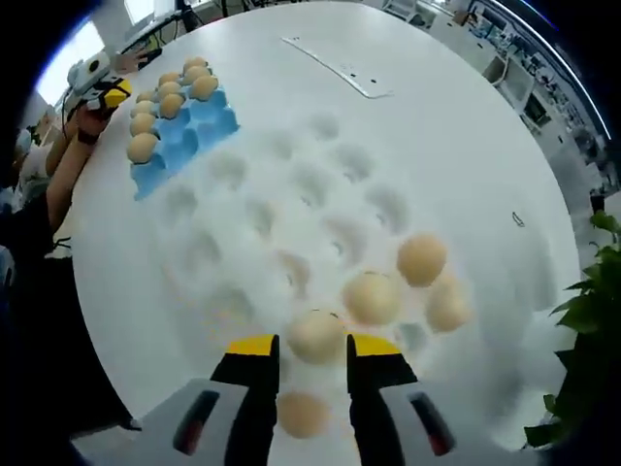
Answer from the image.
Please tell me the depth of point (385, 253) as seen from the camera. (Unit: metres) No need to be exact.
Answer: Close to 0.16 m.
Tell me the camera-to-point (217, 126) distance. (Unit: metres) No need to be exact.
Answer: That's 0.19 m.
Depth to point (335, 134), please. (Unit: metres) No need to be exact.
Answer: Estimated at 0.19 m.
